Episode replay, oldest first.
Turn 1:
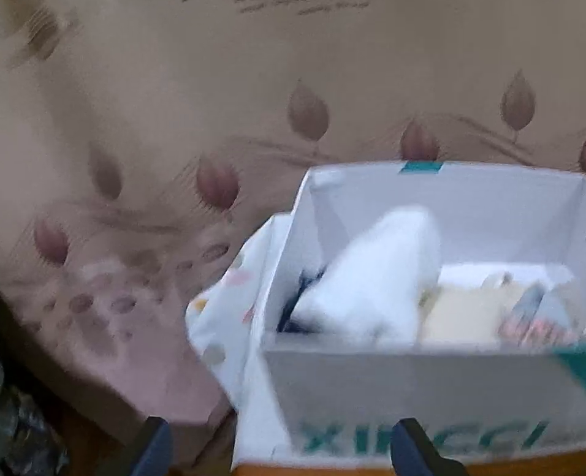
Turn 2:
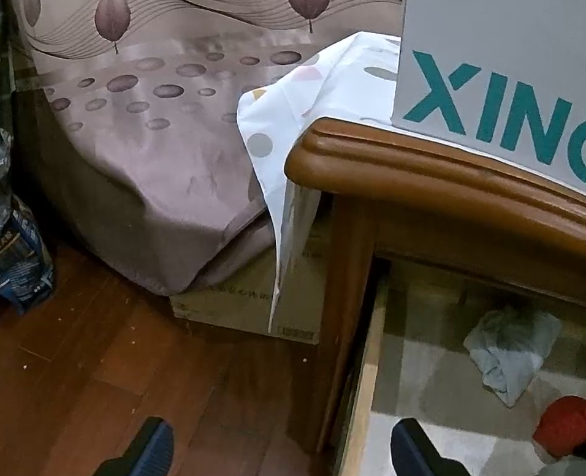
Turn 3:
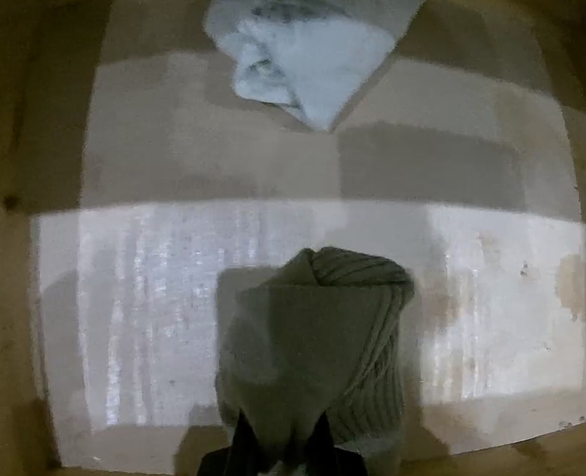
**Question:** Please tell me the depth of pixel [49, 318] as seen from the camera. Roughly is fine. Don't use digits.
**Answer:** Fourteen centimetres

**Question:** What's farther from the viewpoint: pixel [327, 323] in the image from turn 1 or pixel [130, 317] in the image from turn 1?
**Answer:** Pixel [130, 317] in the image from turn 1

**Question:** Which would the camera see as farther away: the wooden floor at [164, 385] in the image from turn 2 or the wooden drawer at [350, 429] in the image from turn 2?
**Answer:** The wooden floor

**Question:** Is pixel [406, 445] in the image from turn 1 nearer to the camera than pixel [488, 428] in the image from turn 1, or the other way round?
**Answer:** Pixel [406, 445] in the image from turn 1

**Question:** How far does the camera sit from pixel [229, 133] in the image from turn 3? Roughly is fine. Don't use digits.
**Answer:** Sixteen centimetres

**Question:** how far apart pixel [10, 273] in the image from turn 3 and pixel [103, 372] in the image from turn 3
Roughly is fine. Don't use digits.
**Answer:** Six centimetres

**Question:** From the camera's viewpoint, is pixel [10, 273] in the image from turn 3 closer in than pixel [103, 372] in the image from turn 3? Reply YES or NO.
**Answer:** YES

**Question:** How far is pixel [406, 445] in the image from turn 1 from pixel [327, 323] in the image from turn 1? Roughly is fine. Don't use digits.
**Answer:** Nine centimetres

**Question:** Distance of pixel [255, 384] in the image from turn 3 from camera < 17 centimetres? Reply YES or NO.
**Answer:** YES

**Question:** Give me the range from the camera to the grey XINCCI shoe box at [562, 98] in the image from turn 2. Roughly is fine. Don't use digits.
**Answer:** Fourteen centimetres

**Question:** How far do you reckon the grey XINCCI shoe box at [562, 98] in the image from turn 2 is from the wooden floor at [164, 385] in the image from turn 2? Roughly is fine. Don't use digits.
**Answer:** Sixty-four centimetres

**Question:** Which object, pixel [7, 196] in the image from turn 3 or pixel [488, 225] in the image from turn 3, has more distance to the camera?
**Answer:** Pixel [488, 225] in the image from turn 3

